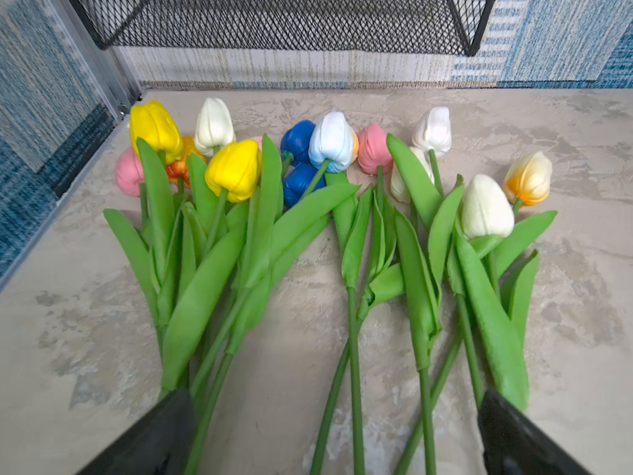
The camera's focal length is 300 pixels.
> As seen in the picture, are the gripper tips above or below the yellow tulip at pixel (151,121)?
below
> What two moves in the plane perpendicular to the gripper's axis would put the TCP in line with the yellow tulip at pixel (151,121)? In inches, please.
left: 5.1 inches and up: 2.4 inches
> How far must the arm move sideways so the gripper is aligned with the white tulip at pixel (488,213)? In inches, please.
right: 4.2 inches
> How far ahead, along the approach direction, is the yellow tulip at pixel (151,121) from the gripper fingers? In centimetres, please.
~17.1 centimetres
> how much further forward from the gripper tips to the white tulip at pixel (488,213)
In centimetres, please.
~12.1 centimetres
